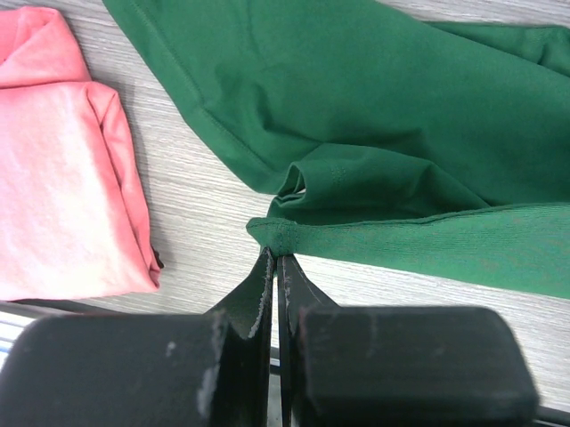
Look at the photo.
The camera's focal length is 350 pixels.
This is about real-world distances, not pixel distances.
Question: Distance from the point at x=390, y=201 to the point at x=6, y=189?
Answer: 11.1 in

Question: What distance is there between the point at x=141, y=310 and the point at x=67, y=73?
Answer: 9.0 in

Question: What depth does the camera see the point at x=6, y=189 at?
Answer: 10.3 in

Question: How far into the scene is the point at x=67, y=73, counting from the camera?
Answer: 9.4 in

Question: Is distance camera to the point at x=557, y=181 smaller than 4.6 in? Return a boolean.
Answer: false

Question: Let me know the depth of the point at x=198, y=68.
Answer: 9.2 in

Question: Report the depth value at the point at x=141, y=310.
Answer: 14.0 in

Question: distance from the point at x=557, y=181 to the point at x=75, y=72?
Answer: 13.2 in

